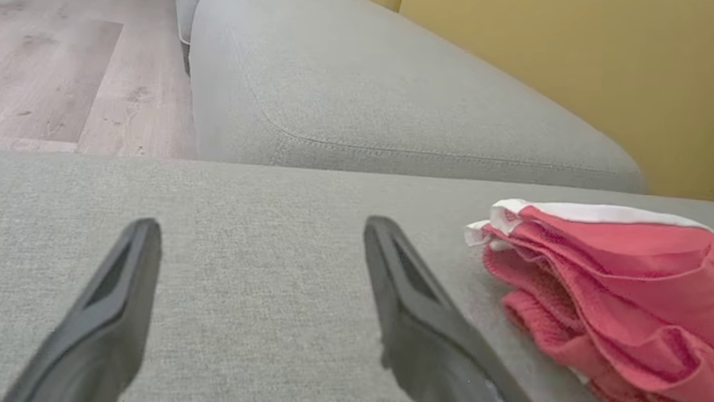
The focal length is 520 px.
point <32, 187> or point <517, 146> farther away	Point <517, 146>.
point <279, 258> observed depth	27.8 centimetres.
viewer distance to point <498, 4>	119.6 centimetres.
